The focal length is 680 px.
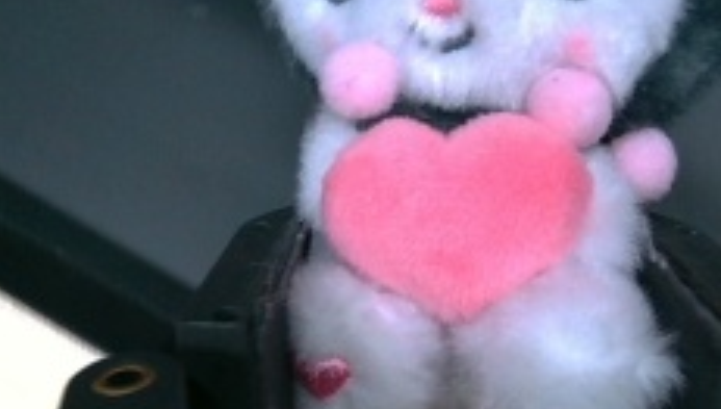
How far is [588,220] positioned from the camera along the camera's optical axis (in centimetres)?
7.4

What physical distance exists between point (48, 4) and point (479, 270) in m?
0.12

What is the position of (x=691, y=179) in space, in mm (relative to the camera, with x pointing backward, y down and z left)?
(-125, -5, -63)

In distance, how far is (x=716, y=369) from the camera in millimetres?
69

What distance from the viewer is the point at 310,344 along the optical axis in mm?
80

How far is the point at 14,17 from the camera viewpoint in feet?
0.48

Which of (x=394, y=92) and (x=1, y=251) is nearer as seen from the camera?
(x=394, y=92)

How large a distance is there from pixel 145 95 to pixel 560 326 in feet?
0.33

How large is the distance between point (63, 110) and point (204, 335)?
0.289 ft

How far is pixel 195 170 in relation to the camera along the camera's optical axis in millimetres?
137

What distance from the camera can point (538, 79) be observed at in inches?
2.96

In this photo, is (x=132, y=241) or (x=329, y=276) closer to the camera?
(x=329, y=276)

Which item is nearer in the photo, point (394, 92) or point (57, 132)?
point (394, 92)

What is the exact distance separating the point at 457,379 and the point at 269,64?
0.08m

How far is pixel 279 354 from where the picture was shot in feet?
0.26

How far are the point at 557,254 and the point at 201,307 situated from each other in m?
0.04

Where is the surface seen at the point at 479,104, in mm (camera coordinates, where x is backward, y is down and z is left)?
(-78, -11, -14)

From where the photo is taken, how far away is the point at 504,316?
7.2 centimetres

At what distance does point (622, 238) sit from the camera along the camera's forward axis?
3.02 inches

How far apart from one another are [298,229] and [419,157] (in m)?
0.03

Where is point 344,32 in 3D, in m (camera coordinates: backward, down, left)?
(-0.080, -0.020, 0.002)
